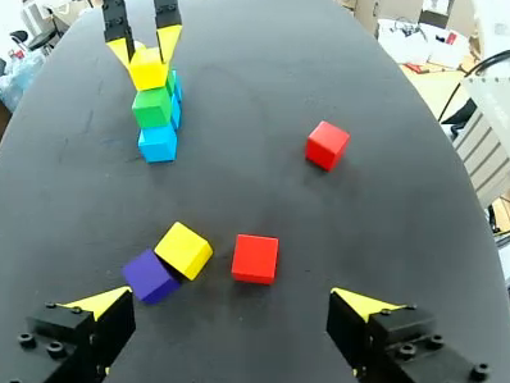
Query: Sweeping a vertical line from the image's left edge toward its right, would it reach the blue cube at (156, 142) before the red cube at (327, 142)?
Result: Yes
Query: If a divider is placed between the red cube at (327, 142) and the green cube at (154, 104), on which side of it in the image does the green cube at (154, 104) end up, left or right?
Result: Left
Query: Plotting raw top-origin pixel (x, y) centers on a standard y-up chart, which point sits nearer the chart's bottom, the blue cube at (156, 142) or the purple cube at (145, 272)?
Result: The blue cube
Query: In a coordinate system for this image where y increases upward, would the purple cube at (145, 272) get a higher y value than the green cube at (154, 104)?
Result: No
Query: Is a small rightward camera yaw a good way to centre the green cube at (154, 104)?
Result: No
